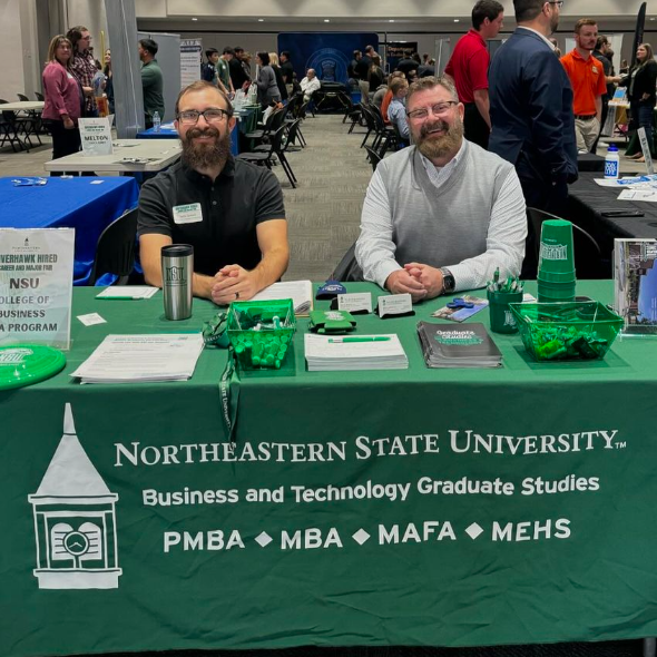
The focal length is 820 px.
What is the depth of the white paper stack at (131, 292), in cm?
213.1
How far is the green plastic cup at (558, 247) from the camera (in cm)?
186.1
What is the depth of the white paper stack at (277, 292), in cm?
210.2
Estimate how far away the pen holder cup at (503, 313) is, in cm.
181.1
